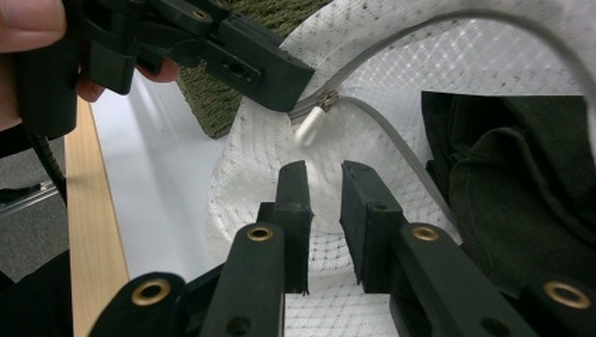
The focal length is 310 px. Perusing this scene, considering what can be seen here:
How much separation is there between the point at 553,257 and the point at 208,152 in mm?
249

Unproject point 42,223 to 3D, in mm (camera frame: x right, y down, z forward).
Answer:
(-916, 202, 1091)

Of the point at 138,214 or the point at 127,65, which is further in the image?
the point at 138,214

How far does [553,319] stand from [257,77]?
0.364 ft

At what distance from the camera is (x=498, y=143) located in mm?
165

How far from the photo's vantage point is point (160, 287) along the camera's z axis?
0.195 feet

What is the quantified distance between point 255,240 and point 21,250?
1.358 metres

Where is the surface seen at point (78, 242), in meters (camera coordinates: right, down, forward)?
(-0.177, 0.060, 0.245)

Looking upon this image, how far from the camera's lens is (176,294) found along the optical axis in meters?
0.058

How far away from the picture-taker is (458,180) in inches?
6.92

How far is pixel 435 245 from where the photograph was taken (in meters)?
0.062

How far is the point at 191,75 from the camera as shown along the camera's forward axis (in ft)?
0.793

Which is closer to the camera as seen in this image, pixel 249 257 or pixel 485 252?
pixel 249 257

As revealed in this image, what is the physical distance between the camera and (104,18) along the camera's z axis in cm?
10.4

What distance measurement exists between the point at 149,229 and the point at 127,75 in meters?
0.141

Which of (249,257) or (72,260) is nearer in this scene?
(249,257)

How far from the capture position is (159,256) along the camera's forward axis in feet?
0.708
